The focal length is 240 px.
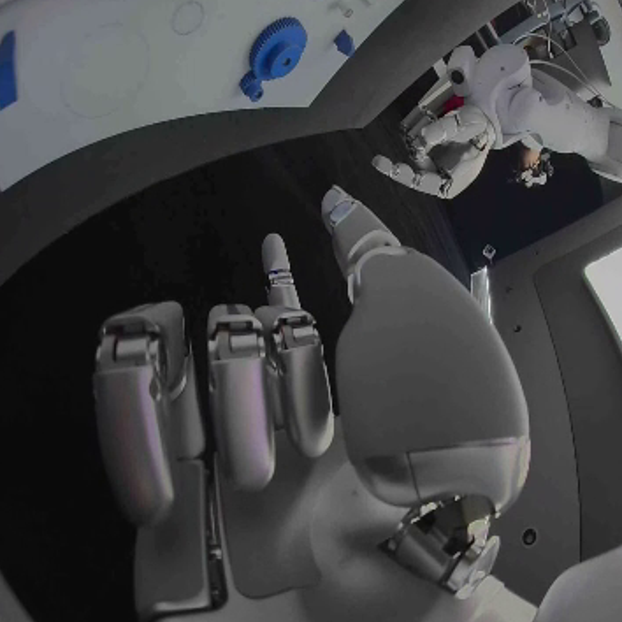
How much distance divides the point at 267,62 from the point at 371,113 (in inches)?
21.68

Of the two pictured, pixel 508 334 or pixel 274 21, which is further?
pixel 508 334

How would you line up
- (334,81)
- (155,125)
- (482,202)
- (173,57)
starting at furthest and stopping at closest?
(482,202) > (334,81) > (155,125) > (173,57)

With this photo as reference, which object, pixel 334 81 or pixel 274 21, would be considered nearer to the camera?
pixel 274 21

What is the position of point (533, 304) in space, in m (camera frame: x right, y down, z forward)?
(2.158, 0.008, 1.658)

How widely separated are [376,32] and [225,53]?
23.9 centimetres

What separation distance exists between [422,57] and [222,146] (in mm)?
482

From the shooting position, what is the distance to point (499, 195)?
2291mm

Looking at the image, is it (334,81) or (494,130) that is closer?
(494,130)

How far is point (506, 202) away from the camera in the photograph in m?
2.269

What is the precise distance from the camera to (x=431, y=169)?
0.270m

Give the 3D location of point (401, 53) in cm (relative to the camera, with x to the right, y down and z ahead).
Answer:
(16.8, -39.9, 32.2)

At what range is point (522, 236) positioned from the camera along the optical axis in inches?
90.10

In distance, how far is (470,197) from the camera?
8.159 ft

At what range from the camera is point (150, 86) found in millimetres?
124

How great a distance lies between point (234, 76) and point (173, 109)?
0.065 m

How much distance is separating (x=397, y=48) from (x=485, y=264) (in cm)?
325.2

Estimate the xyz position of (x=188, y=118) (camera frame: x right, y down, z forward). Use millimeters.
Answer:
(-132, -156, 195)

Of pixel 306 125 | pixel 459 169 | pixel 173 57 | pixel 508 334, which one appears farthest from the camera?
pixel 508 334

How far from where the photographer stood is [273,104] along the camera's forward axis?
26.8 cm

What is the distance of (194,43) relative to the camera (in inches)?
4.63

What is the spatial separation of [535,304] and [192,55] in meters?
2.732

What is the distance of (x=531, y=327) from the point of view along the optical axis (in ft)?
4.970
